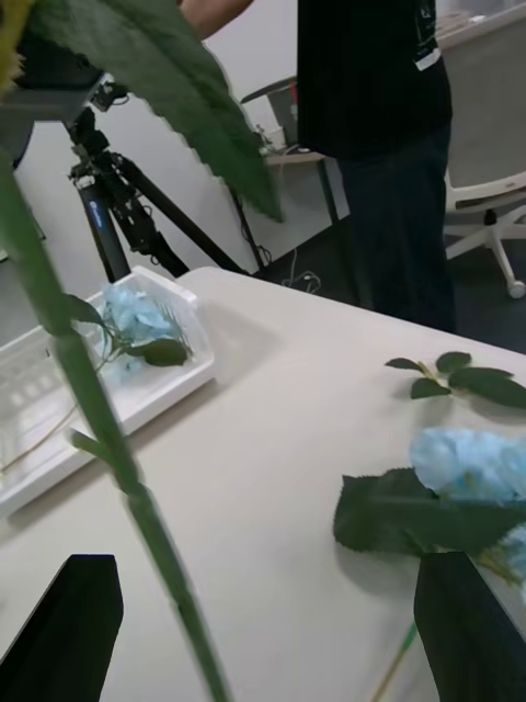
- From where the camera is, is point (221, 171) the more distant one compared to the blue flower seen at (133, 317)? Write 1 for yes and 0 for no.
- 0
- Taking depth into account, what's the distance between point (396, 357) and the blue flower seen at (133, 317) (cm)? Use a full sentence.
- In the real scene, point (396, 357) and the blue flower seen at (133, 317) are separated by 37.4cm, point to point.
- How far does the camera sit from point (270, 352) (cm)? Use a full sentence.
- Measured from the camera, point (270, 352) is 60.1cm away.
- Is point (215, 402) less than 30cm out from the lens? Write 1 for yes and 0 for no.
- 0
